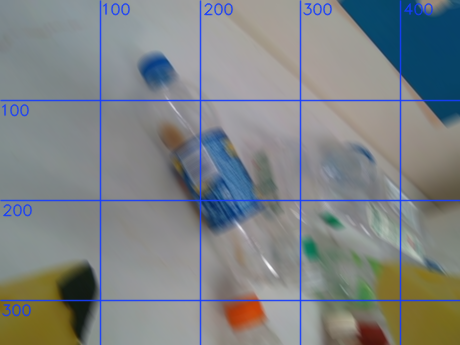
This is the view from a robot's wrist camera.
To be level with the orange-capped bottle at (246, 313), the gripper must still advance 3.3 inches.
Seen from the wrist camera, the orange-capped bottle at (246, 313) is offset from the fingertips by 0.4 inches to the right.
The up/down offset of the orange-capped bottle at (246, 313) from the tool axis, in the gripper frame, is 4.9 inches down.
